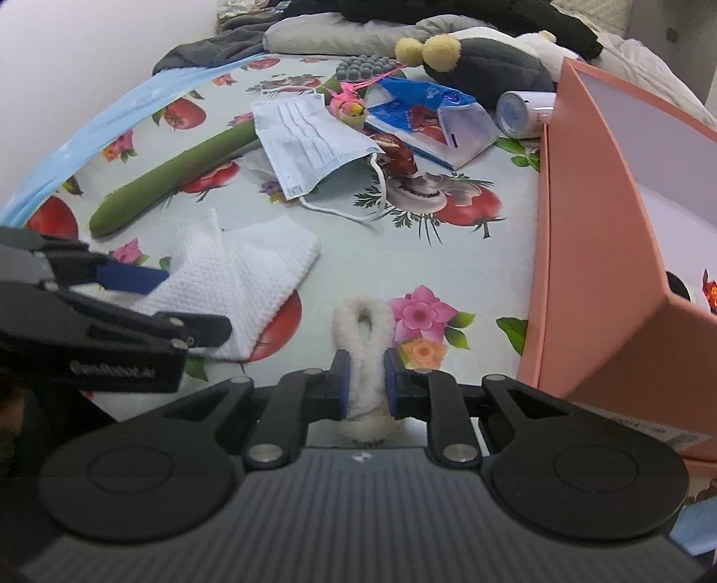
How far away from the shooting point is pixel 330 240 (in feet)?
0.798

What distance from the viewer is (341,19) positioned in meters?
0.613

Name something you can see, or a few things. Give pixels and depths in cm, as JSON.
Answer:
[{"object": "salmon-pink open box", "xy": [596, 250], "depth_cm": 11.2}, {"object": "white cylinder", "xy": [522, 114], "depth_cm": 31.5}, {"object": "white waffle-textured cloth", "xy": [251, 268], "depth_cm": 21.0}]

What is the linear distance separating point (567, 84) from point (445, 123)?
12.5 centimetres

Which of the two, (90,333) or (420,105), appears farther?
(420,105)

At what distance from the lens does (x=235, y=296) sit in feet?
0.645

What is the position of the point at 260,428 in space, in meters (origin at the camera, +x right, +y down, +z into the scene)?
(-0.024, 0.035, 0.071)

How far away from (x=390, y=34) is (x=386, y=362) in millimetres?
661

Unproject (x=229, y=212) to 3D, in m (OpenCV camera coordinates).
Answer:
(-0.115, -0.058, 0.266)

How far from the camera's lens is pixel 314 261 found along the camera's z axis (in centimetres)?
22.9

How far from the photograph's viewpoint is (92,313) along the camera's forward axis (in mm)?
99

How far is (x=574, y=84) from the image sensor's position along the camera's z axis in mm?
188

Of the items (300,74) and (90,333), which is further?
(300,74)

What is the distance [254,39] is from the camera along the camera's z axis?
0.677 metres

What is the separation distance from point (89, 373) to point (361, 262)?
0.587 ft

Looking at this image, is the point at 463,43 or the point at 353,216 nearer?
the point at 353,216

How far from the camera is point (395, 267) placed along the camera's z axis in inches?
8.80

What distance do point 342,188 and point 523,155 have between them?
8.32 inches
